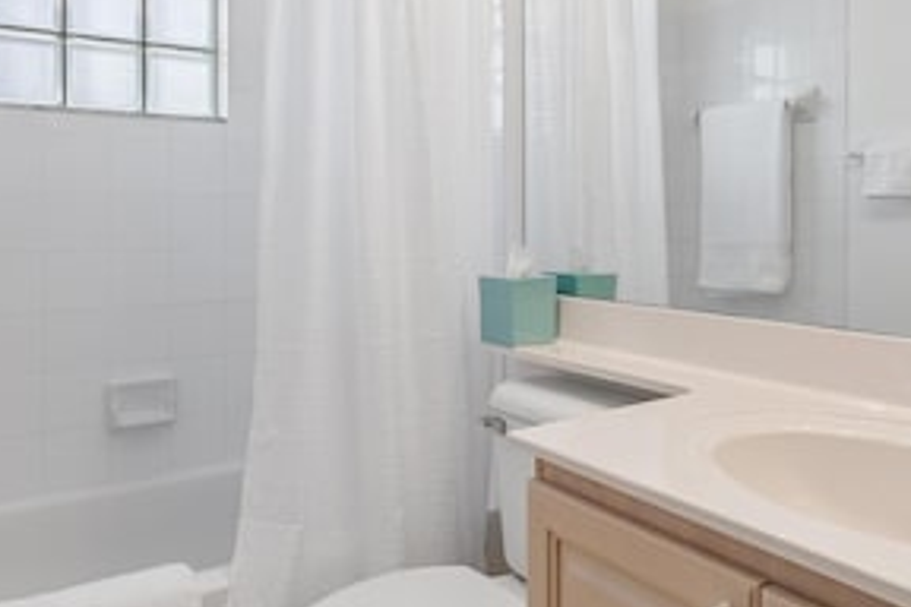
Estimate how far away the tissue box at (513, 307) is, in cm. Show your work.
Endpoints: (478, 311), (557, 311)
Real size ≈ 16.7 cm
Apparent size = 557 - 478 = 79 px
Focal length ≈ 750 px
Distance = focal length · real size / apparent size = 750 · 16.7 / 79 = 158.5 cm
